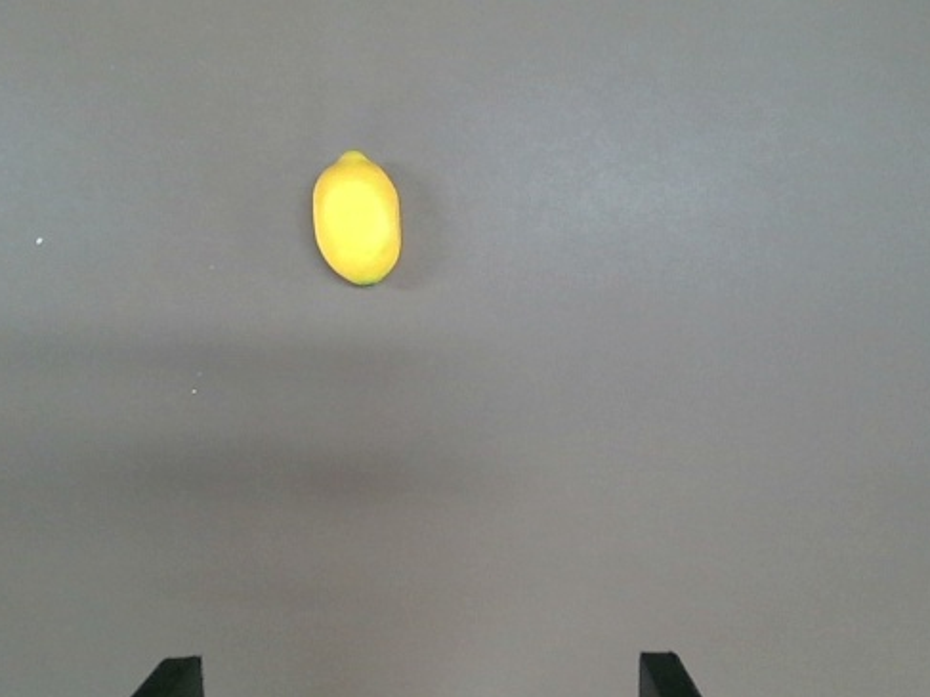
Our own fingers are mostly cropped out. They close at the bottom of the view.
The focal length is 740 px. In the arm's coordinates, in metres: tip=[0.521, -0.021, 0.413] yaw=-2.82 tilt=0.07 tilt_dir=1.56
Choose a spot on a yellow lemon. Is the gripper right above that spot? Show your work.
Yellow lemon: at (358, 218)
Spot straight below the gripper: (463, 378)
Offset right in the picture ≈ -0.067 m
Offset up in the picture ≈ 0.119 m
Picture right, in the arm's axes = (cos(yaw), sin(yaw)) = (cos(-2.82), sin(-2.82)) = (-0.949, -0.316)
Picture up, in the arm's axes = (-sin(yaw), cos(yaw)) = (0.316, -0.949)
Move = offset right × picture right + offset up × picture up = -0.067 × (-0.949, -0.316) + 0.119 × (0.316, -0.949) = (0.101, -0.092) m
New position = tip + move = (0.521, -0.021) + (0.101, -0.092) = (0.622, -0.113) m
Length of the move = √(0.101² + (-0.092)²) = 0.137 m
Lined up (within 0.02 m)? 0.137 ≥ 0.02, so no
